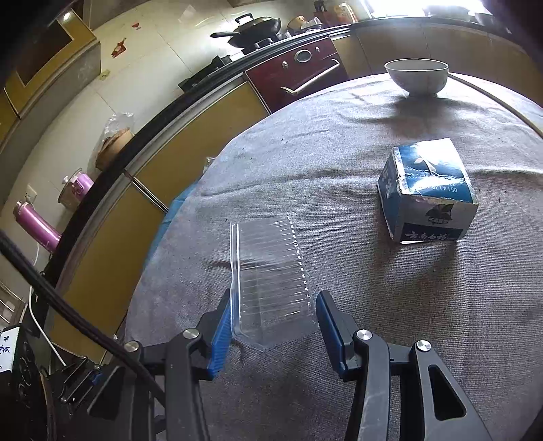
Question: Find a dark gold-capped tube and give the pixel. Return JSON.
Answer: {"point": null}

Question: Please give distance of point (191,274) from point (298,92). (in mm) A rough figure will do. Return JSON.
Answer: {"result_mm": 645}

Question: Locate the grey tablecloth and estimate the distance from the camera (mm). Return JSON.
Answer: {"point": [396, 300], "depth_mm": 112}

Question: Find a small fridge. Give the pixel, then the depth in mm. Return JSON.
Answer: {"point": null, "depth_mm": null}

